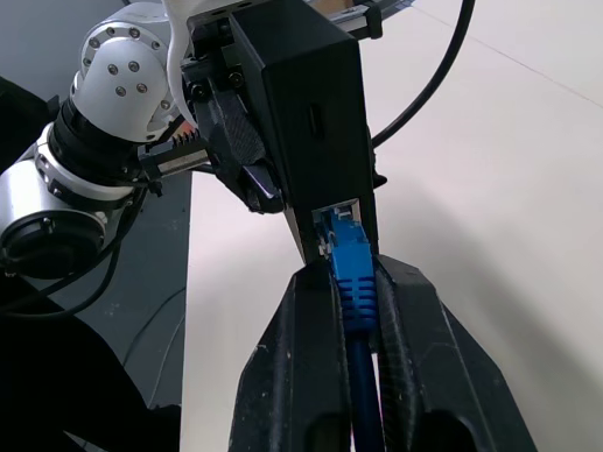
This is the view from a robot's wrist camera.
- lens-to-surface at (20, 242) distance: 0.266 m
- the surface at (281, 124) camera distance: 0.096 m
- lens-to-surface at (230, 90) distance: 0.147 m
